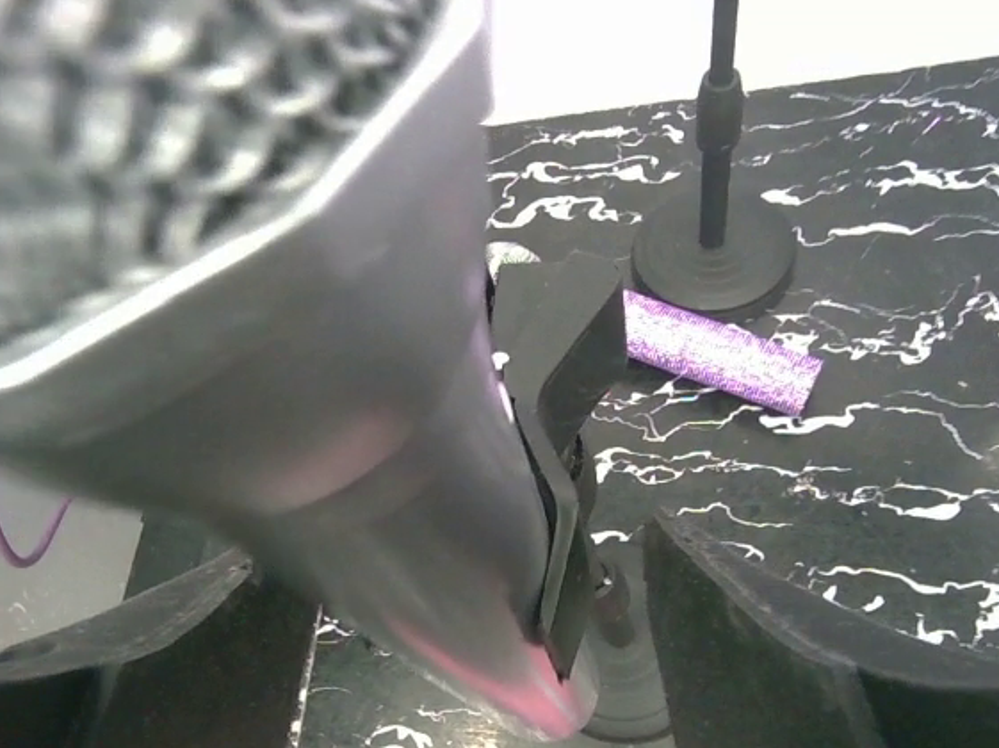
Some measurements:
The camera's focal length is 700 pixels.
TCP approach offset of the glittery purple microphone	23.6 cm.
the round-based stand near x=730, y=282 horizontal offset from tool tip	16.0 cm right.
viewer distance to the round-based stand near x=730, y=282	45.8 cm.
